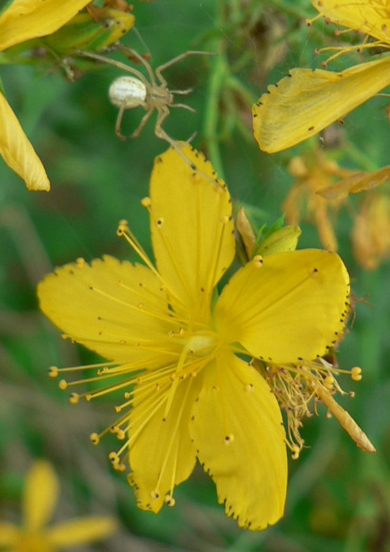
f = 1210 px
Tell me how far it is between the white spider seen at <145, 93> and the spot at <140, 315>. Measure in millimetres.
14 mm
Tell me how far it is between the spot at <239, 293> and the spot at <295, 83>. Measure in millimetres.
13 mm
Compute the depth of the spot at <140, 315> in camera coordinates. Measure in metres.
0.075 m
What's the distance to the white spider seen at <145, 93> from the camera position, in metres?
0.077 m
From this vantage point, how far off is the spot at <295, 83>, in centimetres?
6.6 cm
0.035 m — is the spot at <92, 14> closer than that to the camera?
No
